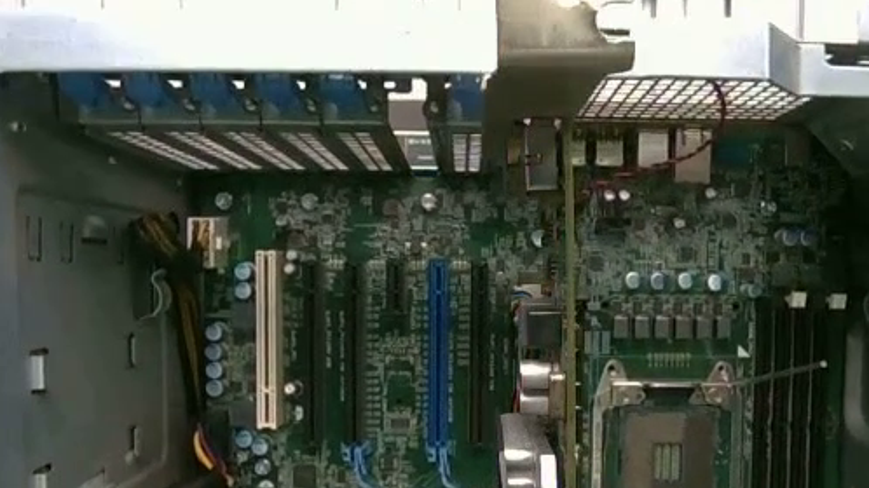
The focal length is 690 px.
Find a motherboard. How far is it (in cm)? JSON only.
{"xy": [384, 311], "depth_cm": 34.0}
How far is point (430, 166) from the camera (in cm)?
31.5
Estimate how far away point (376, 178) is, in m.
0.338
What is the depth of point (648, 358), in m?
0.345
